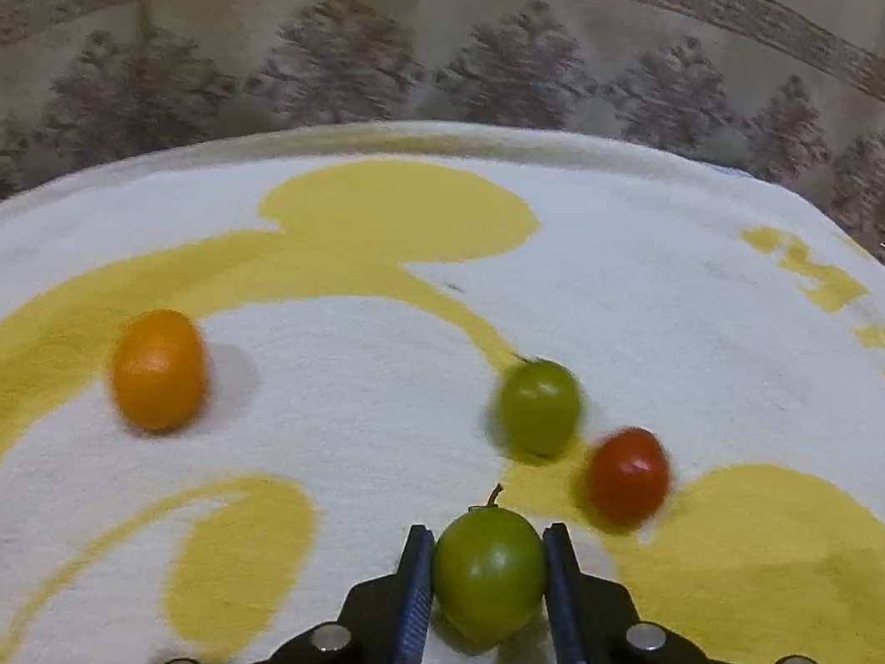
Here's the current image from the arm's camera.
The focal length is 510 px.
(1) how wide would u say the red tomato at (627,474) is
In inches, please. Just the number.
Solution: 1.1
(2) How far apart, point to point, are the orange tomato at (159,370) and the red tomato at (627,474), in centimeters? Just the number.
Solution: 14.6
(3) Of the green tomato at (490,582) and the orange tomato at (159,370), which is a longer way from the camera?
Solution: orange tomato
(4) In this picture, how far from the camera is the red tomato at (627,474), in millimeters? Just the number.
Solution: 140
